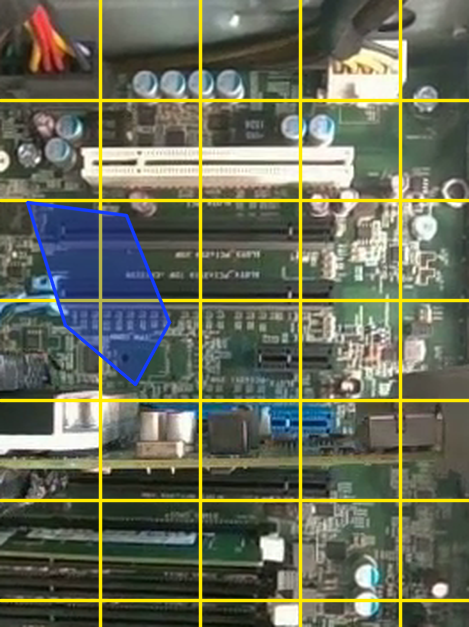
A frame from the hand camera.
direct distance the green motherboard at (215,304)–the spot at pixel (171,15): 3.5 inches.
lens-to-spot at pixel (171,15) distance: 8.7 inches.
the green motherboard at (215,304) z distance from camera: 9.2 inches.
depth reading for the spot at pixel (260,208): 9.3 inches.
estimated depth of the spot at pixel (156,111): 9.4 inches.
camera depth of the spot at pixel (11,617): 9.1 inches.
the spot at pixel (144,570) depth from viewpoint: 9.0 inches.
